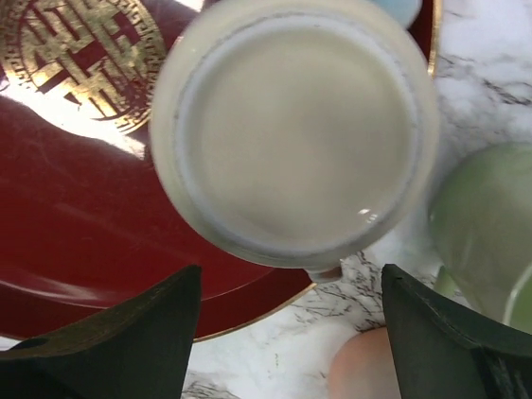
> Measured from the gripper's fingertips, which is farther: the cream mug @ (293, 127) or the red plate @ (93, 233)?
red plate
> The green mug @ (518, 214) is the target. Which way does the red plate @ (93, 233) have to move in the image to reach it, right or left?
right
> In the wrist camera image, which vertical direction is the green mug @ (518, 214) from the cream mug @ (293, 127)? Reply with down or up.
down
